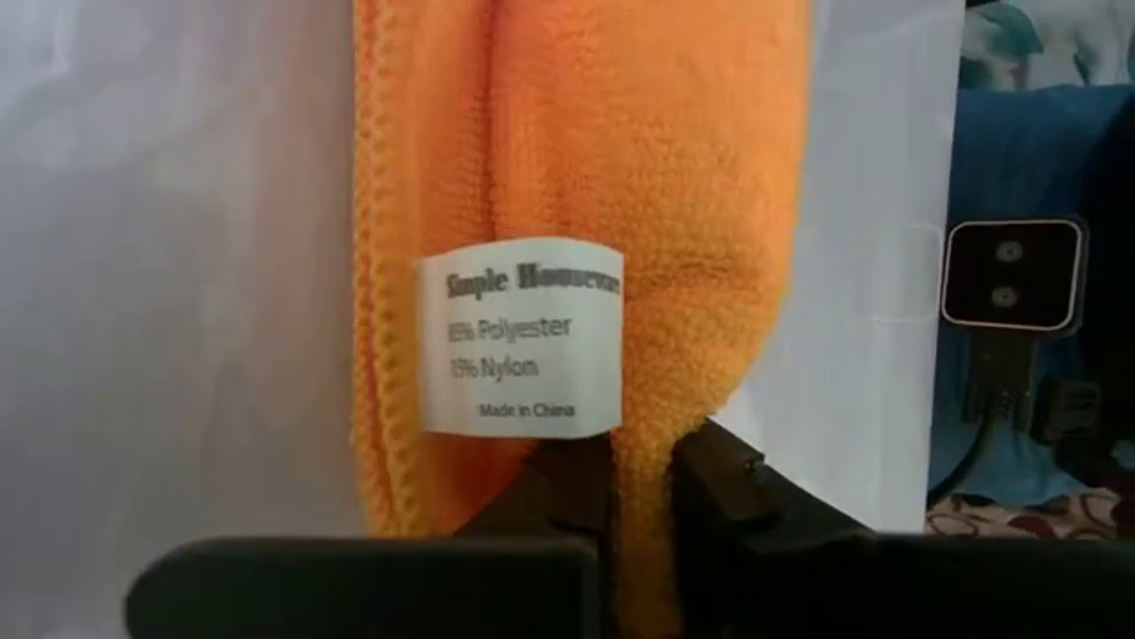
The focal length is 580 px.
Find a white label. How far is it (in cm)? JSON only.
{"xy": [524, 338], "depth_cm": 8.0}
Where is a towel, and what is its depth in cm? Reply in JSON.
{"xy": [603, 197], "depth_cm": 8.7}
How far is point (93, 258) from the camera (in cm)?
6.5
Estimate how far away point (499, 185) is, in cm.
9.2
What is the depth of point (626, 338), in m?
0.09
